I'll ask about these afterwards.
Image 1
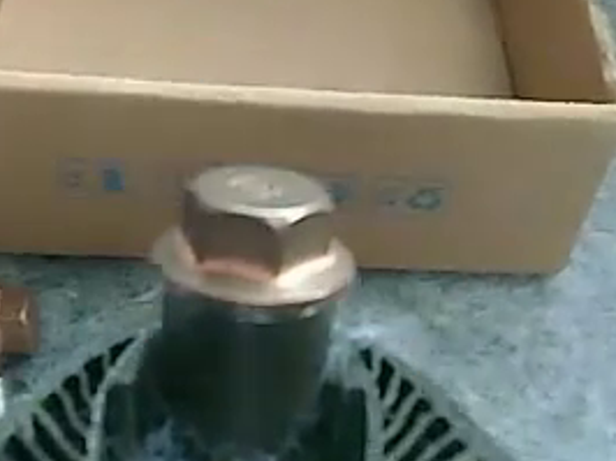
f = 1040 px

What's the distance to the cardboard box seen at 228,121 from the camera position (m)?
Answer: 0.213
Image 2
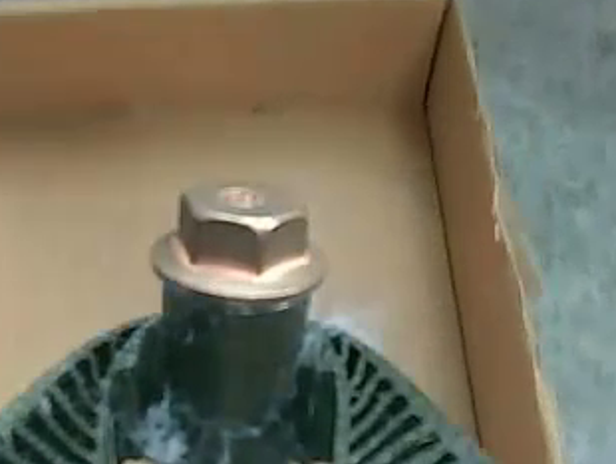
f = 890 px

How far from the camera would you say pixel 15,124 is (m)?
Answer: 0.289
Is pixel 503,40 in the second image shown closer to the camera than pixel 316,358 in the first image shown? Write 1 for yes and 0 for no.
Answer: 0
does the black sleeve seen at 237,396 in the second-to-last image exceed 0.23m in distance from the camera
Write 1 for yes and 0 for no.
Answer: 0
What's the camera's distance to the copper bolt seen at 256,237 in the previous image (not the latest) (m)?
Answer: 0.098
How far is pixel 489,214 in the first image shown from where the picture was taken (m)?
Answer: 0.236
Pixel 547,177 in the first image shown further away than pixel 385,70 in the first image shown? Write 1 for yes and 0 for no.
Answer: 0
